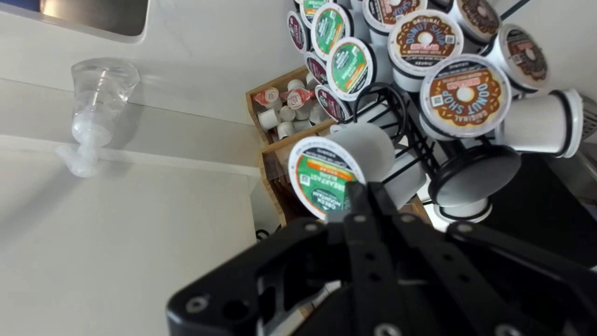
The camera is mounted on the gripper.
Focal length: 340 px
greater camera distance (the holder at x=422, y=152, the spot at pixel x=201, y=37): The spot at pixel x=201, y=37
the small white cup at x=373, y=144 distance to camera: 183 millimetres
the spot at pixel x=355, y=297 observed depth: 79 millimetres
distance between the round black top disc at x=475, y=172 and the small white cup at x=373, y=144: 100 millimetres
